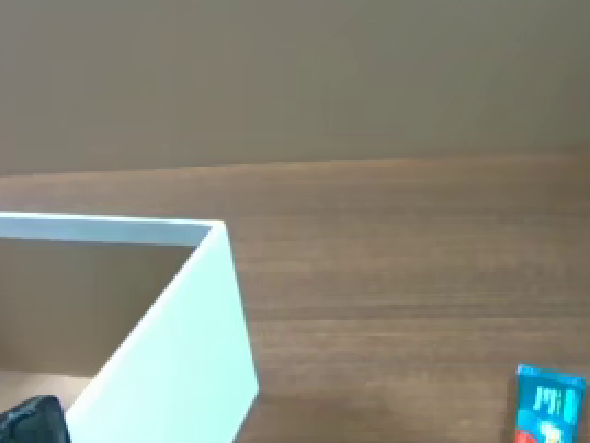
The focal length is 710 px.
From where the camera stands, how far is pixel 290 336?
0.42 metres

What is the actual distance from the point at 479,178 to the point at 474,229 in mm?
83

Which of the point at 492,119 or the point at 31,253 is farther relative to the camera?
the point at 492,119

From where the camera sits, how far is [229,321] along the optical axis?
0.35 m

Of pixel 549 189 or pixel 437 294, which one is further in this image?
pixel 549 189

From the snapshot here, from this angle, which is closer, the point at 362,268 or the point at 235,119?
the point at 362,268

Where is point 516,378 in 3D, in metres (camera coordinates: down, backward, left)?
(0.082, -0.363, -0.116)

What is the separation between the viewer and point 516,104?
0.58 meters

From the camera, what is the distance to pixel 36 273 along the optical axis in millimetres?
387

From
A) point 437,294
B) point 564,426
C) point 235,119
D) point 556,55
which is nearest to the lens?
point 564,426

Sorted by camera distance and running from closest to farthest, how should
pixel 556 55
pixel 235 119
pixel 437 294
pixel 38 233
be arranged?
pixel 38 233 → pixel 437 294 → pixel 556 55 → pixel 235 119

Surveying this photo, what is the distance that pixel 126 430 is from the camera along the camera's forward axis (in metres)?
0.27

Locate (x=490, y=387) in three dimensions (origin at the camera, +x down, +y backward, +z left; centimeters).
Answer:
(8.5, -36.0, -10.1)

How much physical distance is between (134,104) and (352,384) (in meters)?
0.36

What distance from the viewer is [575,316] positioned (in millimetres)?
397

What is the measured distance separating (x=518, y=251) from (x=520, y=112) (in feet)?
0.56

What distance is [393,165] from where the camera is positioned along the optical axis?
60.8 cm

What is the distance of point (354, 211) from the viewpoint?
54.5 centimetres

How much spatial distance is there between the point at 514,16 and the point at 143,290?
363 millimetres

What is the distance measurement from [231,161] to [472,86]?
0.22 metres

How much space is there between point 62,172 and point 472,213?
1.234 feet

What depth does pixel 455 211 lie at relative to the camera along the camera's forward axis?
1.718 ft

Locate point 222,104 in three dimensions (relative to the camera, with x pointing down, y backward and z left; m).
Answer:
(-0.101, -0.625, 0.059)
